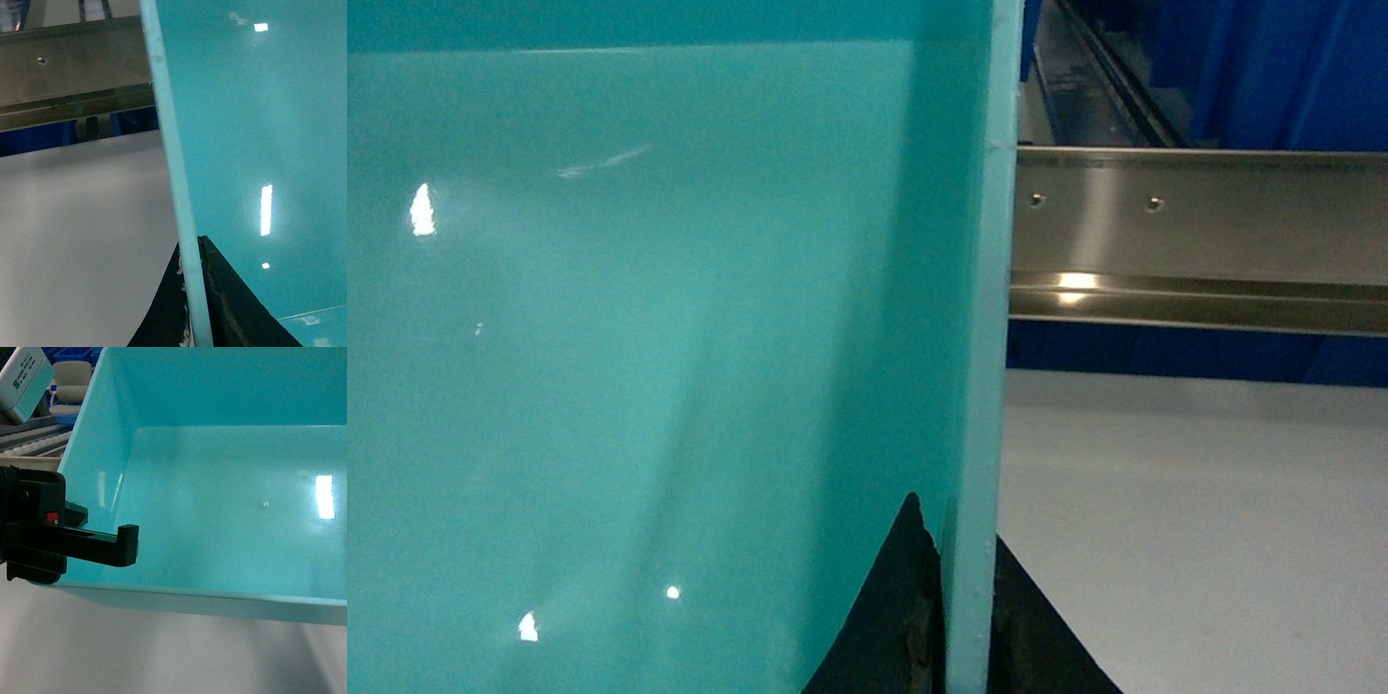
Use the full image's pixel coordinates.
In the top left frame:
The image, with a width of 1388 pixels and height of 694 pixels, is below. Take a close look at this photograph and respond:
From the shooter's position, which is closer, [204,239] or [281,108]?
[204,239]

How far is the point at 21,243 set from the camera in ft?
1.13

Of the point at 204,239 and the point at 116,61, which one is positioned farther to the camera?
the point at 116,61

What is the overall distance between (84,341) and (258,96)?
270 millimetres

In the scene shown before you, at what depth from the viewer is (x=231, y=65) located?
19.1 centimetres

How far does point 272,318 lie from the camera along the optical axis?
0.217ft

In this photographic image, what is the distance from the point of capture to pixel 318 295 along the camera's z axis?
0.581 ft

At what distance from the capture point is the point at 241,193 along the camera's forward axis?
0.18m

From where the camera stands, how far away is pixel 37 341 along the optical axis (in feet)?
0.93

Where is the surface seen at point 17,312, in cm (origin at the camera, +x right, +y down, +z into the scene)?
(-16.0, 14.3, 30.1)

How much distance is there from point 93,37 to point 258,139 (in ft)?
0.60

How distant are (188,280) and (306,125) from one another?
0.510ft

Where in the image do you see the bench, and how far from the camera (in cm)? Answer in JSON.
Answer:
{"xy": [39, 250], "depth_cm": 34.0}

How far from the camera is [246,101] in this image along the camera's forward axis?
0.625 ft

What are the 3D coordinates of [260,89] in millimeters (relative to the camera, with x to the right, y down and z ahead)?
(55, -53, 192)

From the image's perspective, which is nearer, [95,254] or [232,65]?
[232,65]

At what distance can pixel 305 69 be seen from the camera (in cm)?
19.7

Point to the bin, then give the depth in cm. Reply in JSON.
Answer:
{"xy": [278, 145], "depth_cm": 19.0}

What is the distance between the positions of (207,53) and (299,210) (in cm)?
11.2
